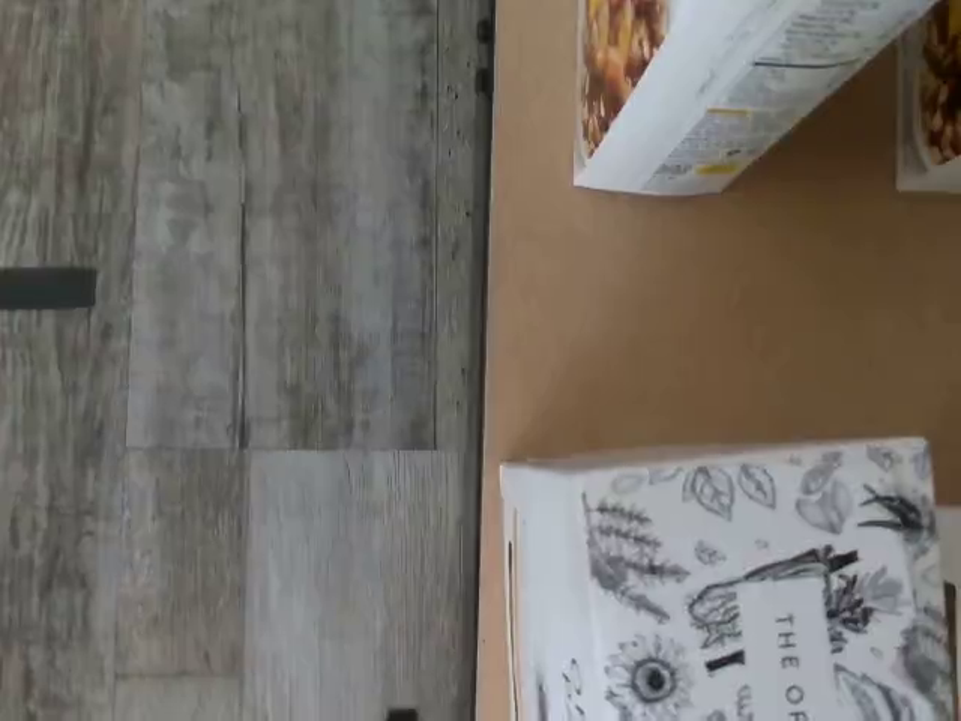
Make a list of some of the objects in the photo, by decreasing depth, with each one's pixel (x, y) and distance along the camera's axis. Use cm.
1. white food box: [930, 51], 33.1 cm
2. white food box: [676, 96], 25.4 cm
3. white food box: [805, 582], 15.4 cm

